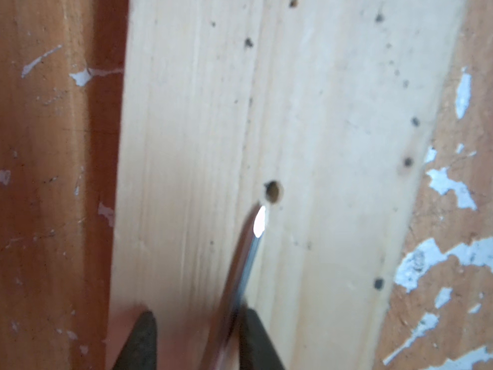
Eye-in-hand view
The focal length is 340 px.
Q: How far apart are the jaw tips and the nail at 231,303, in inches? Answer in JSON.
A: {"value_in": 0.5}
